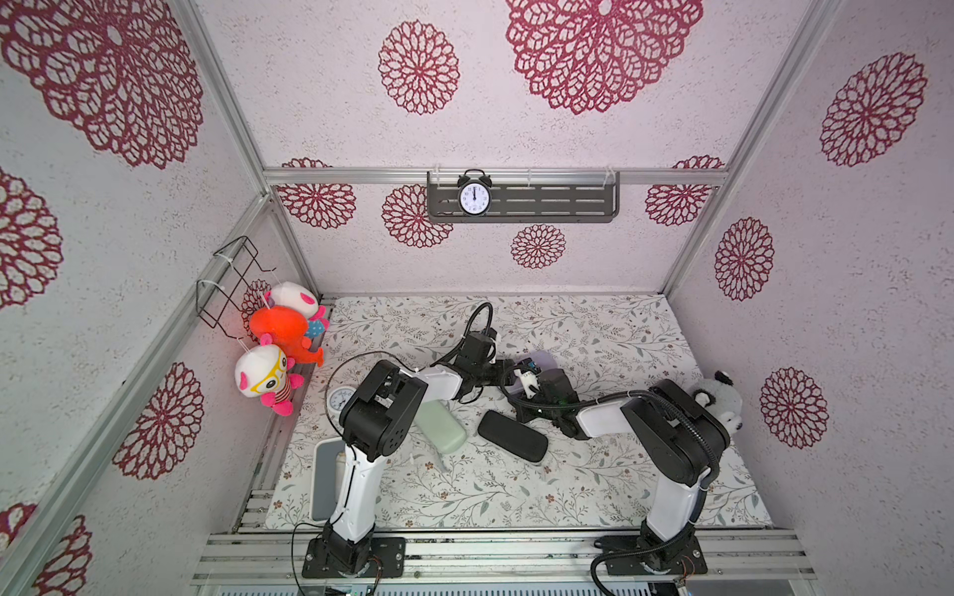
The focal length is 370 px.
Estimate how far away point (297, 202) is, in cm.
102.1
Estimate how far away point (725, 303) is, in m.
1.005
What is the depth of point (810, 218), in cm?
75.2
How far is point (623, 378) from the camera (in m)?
1.039
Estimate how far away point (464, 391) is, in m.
0.790
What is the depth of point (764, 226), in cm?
86.9
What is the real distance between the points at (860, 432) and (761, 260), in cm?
41.1
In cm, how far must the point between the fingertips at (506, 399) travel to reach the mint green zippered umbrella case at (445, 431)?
18.4
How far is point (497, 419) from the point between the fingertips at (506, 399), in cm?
7.4
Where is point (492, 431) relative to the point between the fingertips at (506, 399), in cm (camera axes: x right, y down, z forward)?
-4.2, 6.4, -7.3
